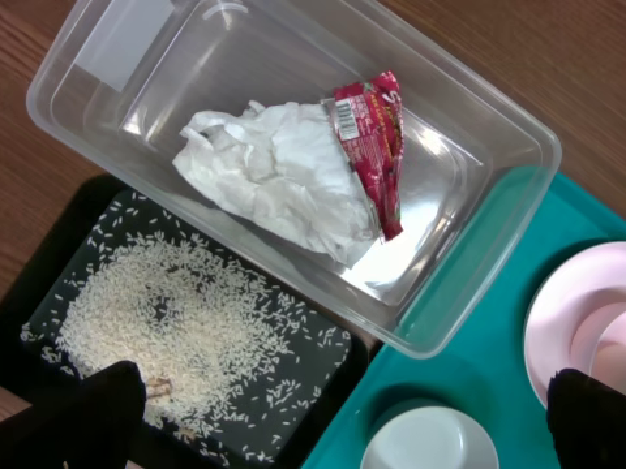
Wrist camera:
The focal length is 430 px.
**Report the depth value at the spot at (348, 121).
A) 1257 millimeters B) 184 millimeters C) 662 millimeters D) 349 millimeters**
D) 349 millimeters

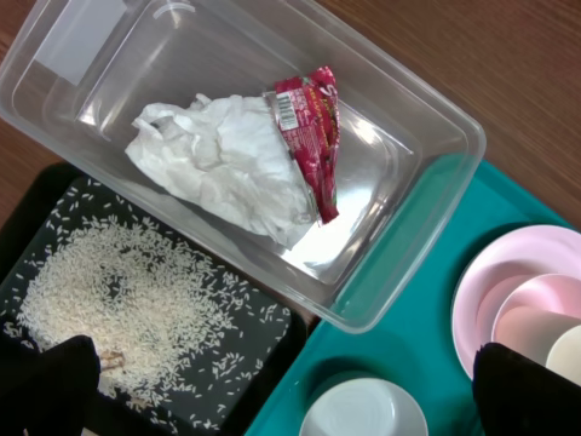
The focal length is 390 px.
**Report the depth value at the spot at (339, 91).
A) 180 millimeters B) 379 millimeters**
B) 379 millimeters

